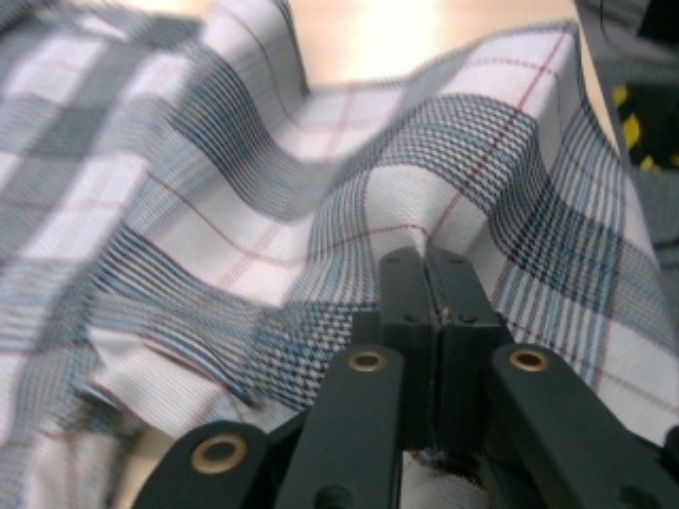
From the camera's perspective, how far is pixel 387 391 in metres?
0.063

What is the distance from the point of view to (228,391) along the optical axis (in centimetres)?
11.8

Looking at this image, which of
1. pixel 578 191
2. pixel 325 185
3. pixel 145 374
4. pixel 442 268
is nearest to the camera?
pixel 442 268

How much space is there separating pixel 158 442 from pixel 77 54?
24.8 centimetres

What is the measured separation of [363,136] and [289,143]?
3.5cm

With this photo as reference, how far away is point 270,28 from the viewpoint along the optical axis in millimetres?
214

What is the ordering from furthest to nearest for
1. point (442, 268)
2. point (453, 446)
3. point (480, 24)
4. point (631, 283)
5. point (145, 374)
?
1. point (480, 24)
2. point (631, 283)
3. point (145, 374)
4. point (442, 268)
5. point (453, 446)

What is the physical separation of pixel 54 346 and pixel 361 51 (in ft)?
0.673

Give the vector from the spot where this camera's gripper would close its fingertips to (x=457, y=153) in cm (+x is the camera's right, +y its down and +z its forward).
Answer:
(1.6, -3.6, 1.9)

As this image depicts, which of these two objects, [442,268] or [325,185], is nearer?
[442,268]

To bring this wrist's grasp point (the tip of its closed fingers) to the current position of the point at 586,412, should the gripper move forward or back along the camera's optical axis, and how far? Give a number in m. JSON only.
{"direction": "back", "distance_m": 0.055}

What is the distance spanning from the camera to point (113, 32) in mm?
287

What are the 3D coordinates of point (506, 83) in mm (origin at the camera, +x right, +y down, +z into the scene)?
(57, -58, 152)

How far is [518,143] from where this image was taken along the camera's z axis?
0.137m

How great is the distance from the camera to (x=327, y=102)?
233 millimetres

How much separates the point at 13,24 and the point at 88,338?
25.5cm

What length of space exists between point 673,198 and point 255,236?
3.667 ft

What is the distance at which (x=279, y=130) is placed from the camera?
0.219 metres

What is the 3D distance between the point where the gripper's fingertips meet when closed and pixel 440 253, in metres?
0.011

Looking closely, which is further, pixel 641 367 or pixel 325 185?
pixel 325 185

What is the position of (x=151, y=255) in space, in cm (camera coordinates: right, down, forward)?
(-6.5, 0.0, 16.8)

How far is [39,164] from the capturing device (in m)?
0.222

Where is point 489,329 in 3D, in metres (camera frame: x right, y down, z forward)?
(0.026, 0.013, 0.077)

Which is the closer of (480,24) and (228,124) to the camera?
(228,124)

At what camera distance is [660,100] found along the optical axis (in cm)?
117.0

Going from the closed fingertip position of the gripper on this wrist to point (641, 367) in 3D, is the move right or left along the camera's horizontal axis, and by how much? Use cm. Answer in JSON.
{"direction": "right", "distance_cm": 7.1}

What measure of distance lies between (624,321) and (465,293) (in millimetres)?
83
